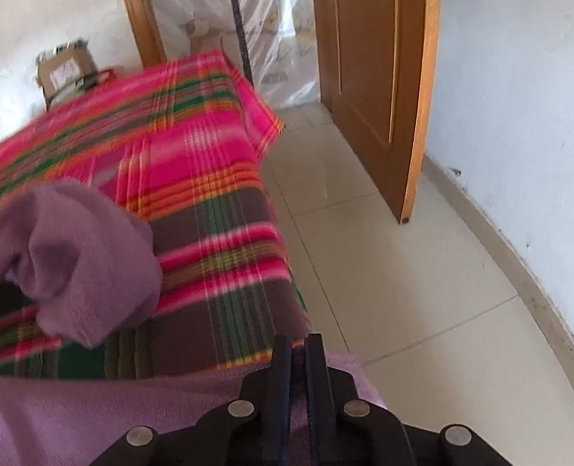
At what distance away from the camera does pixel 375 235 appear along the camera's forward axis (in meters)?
1.05

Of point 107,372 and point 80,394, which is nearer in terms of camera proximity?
point 80,394

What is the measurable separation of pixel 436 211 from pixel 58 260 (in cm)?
116.4

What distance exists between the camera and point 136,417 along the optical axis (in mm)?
98

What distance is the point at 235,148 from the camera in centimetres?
24.3

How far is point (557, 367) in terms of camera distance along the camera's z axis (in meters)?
0.63

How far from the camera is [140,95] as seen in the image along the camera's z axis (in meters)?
0.38

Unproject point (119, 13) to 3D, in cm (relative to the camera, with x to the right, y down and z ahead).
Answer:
(-66.3, -87.8, 94.5)

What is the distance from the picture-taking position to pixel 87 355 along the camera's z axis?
0.14 m

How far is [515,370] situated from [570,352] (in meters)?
0.18

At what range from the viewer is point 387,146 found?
102.3 centimetres

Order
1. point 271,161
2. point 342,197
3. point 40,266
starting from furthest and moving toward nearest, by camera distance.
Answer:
point 271,161 > point 342,197 > point 40,266

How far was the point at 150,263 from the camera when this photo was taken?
14.1 centimetres

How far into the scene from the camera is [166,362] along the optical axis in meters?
0.13

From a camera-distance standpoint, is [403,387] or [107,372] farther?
[403,387]

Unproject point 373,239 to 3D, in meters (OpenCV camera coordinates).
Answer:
(0.282, 0.018, 1.042)

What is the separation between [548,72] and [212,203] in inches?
32.36

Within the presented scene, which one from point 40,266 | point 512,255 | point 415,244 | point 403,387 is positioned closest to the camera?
point 40,266

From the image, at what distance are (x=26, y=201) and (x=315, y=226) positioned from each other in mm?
1019

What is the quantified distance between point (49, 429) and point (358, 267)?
938 mm

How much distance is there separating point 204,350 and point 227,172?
12.8cm

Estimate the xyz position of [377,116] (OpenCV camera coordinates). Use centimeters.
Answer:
(30.2, -40.1, 103.6)

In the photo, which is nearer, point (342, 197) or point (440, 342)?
point (440, 342)
